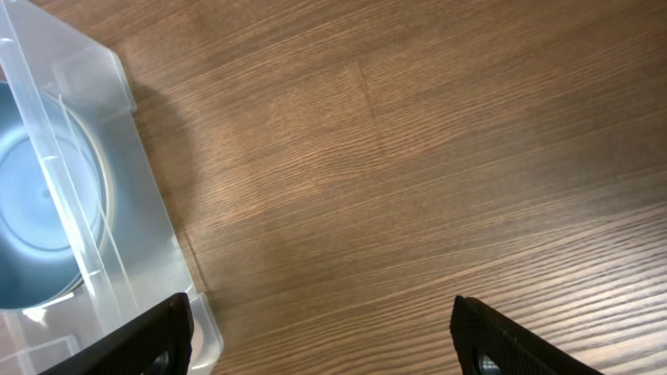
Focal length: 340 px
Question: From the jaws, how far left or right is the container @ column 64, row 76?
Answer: 214 mm left

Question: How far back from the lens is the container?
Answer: 267 mm

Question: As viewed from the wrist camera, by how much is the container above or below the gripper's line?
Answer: 40 mm up

